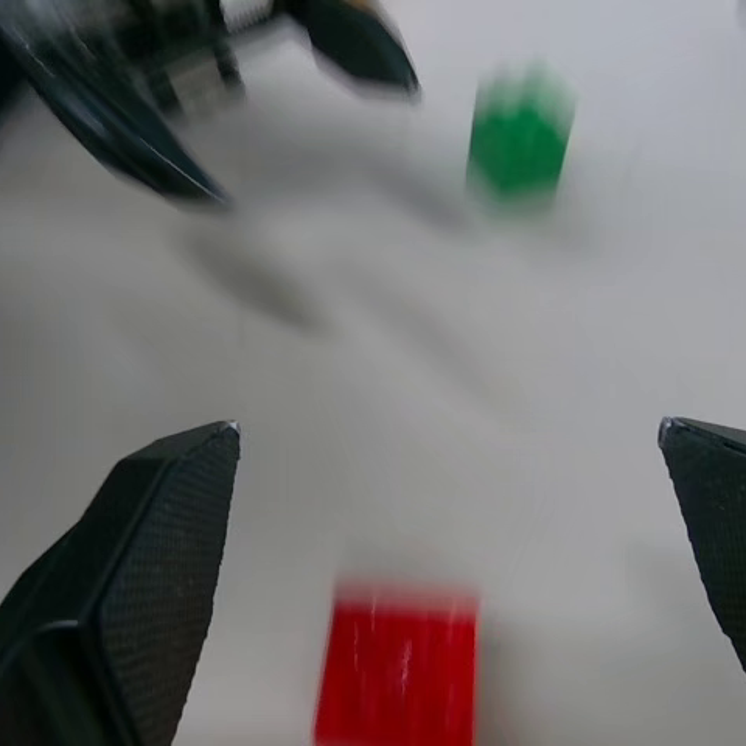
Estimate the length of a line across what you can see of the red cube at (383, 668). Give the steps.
Physical size ≈ 3.2 cm
Edge pixels: (324, 668), (476, 668)
Apparent size = 476 - 324 = 152 px
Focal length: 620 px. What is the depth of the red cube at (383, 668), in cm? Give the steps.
Distance from the camera = focal length × physical size / apparent size = 620 × 3.2 / 152 = 13.1 cm
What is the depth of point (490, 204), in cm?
29.0
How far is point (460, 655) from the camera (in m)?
0.133
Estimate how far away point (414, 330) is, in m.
0.236
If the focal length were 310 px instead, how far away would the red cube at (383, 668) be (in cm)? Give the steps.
Distance from the camera = focal length × physical size / apparent size = 310 × 3.2 / 152 = 6.5 cm
